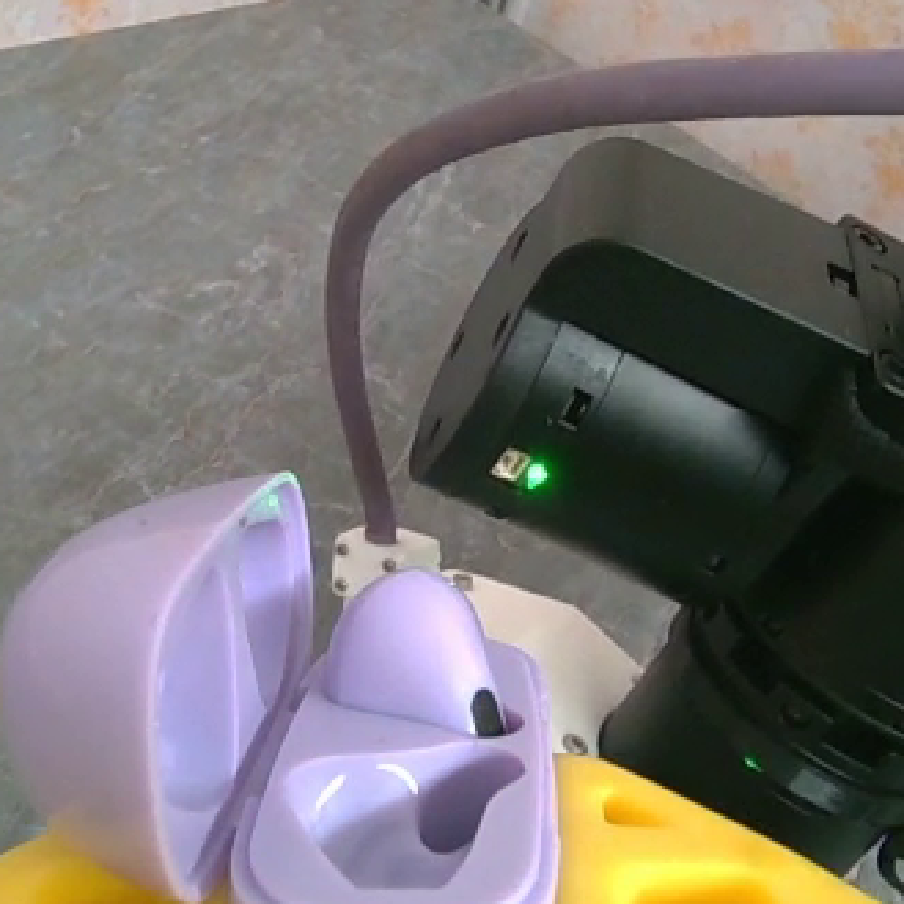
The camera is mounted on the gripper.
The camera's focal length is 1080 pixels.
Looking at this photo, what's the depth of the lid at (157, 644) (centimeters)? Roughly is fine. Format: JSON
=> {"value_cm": 6}
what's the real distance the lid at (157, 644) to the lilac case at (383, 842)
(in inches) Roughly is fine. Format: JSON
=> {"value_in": 1}
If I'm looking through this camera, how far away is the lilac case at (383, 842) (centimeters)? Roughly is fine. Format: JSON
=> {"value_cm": 7}
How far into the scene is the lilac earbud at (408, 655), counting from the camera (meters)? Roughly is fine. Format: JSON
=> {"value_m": 0.08}
